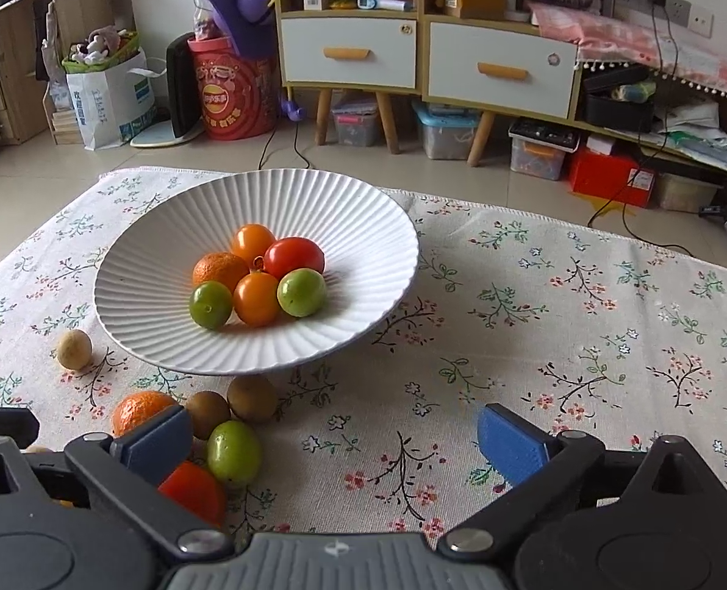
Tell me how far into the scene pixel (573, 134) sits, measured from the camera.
Maybe 103.0 centimetres.
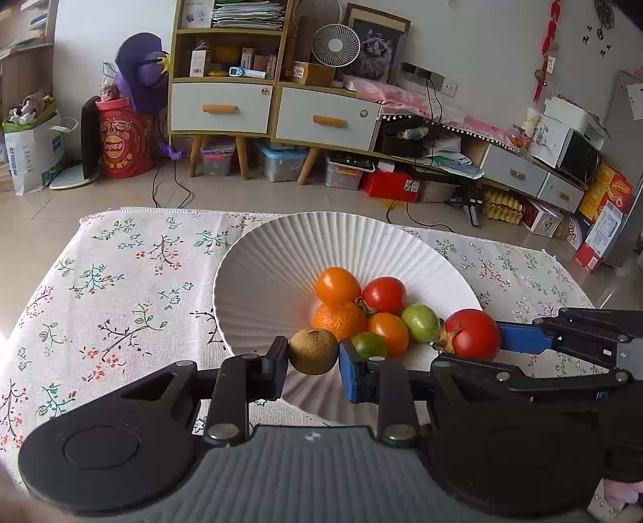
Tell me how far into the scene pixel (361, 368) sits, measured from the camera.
Maybe 10.5 centimetres.
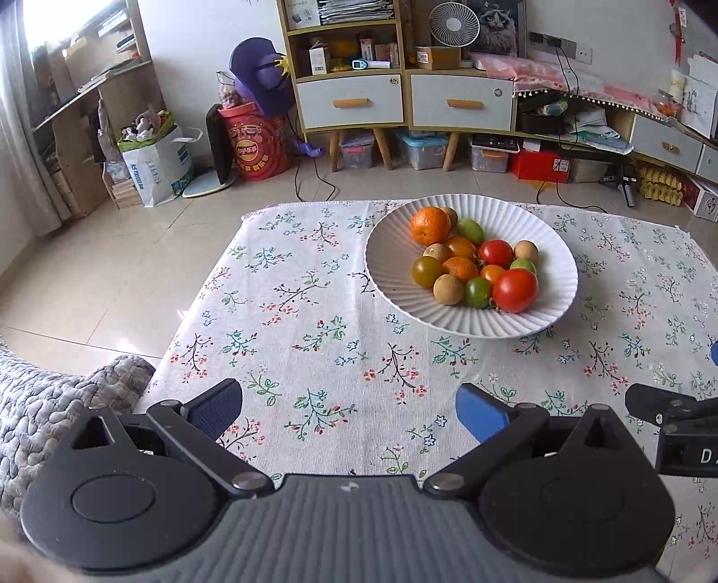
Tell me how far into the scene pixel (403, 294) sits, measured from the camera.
Maybe 28.5 centimetres.
